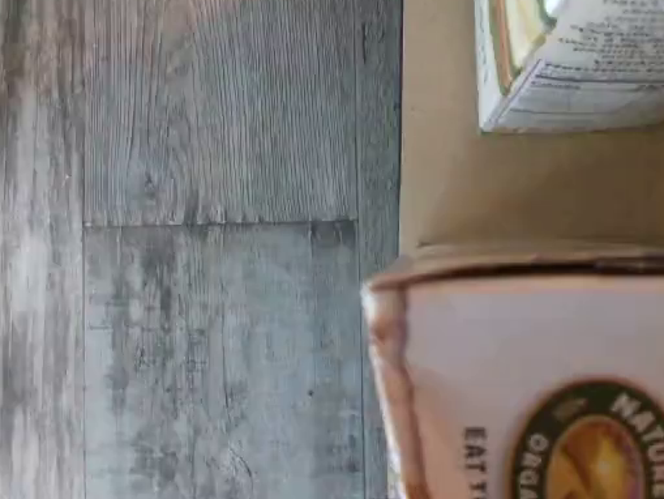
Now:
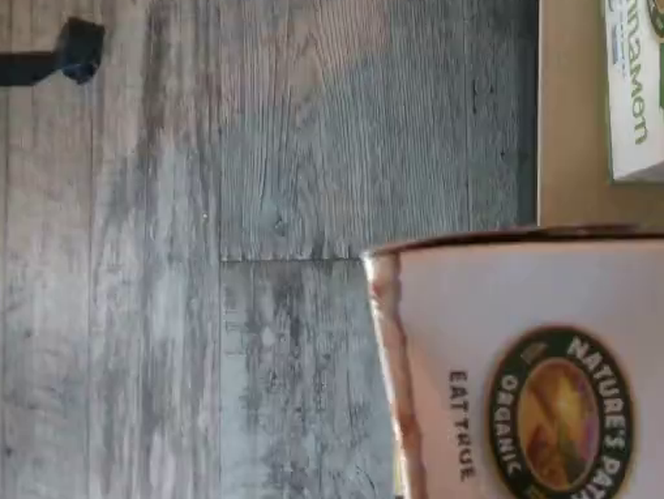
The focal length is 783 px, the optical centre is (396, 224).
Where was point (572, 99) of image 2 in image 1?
[437, 37]
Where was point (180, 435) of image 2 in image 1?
[43, 416]
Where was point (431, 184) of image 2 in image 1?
[316, 141]
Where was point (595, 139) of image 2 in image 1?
[463, 83]
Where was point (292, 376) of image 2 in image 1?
[163, 353]
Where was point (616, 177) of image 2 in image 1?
[482, 125]
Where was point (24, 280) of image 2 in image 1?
out of view
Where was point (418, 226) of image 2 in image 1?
[301, 187]
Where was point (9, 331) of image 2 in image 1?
out of view
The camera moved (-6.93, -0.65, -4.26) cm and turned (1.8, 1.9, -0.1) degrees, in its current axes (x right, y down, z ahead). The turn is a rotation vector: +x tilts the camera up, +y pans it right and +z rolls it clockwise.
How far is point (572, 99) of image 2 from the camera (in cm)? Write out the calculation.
Match in image 1: (437, 37)
Lens distortion: small
Corrected for the turn = (437, 37) rotated by (-1.8, -1.9, 0.1) degrees = (411, 63)
Parallax in x = 411 - 572 = -161 px
Pixels from centre = 411 - 396 = 15 px
Depth = (focal length × move right - pixels from centre × move ahead) / parallax = (783 × (-6.93) - 15 × (-4.26)) / (-161) = (-5426.19 - (-63.9)) / (-161) = -5362.29 / (-161) = 33.3 cm
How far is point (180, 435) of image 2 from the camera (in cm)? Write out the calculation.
Match in image 1: (43, 416)
Lens distortion: small
Corrected for the turn = (43, 416) rotated by (-1.8, -1.9, 0.1) degrees = (8, 445)
Parallax in x = 8 - 180 = -172 px
Pixels from centre = 8 - 396 = -388 px
Depth = (focal length × move right - pixels from centre × move ahead) / parallax = (783 × (-6.93) - (-388) × (-4.26)) / (-172) = (-5426.19 - 1652.88) / (-172) = -7079.07 / (-172) = 41.2 cm
